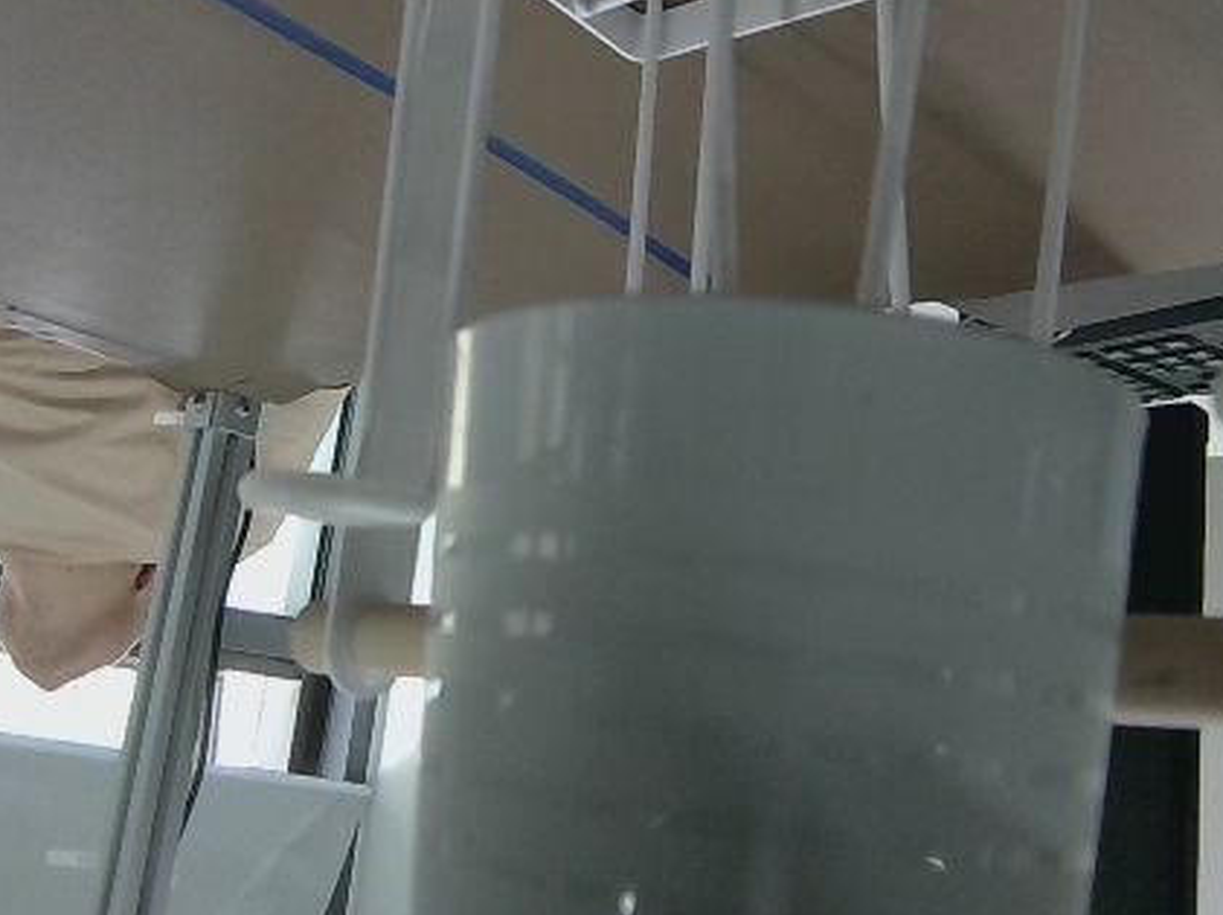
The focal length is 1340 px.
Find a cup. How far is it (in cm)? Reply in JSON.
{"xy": [782, 562], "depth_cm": 10.6}
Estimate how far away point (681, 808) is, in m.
0.105
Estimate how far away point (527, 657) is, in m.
0.113
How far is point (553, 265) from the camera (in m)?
0.546
